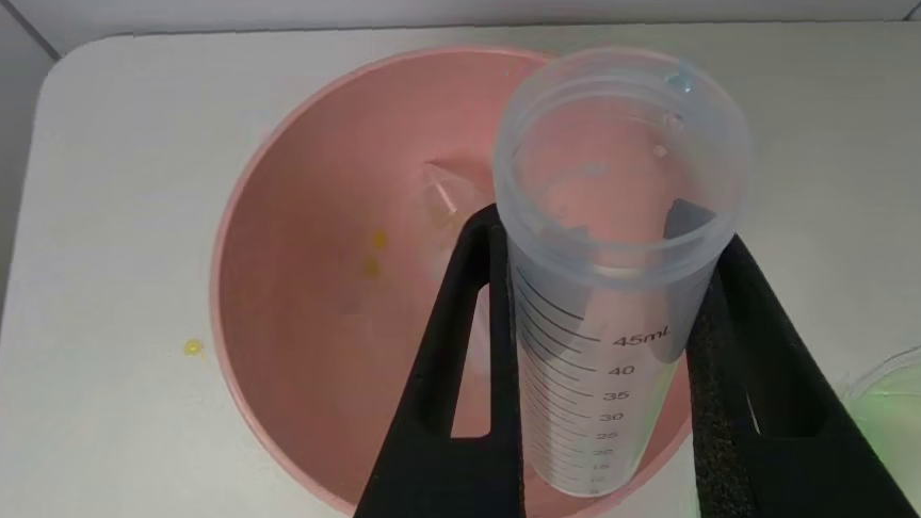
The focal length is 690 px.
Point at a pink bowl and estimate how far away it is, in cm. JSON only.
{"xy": [322, 279], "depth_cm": 24.5}
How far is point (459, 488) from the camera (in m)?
0.07
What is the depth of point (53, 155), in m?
0.28
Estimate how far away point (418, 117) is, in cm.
24.2
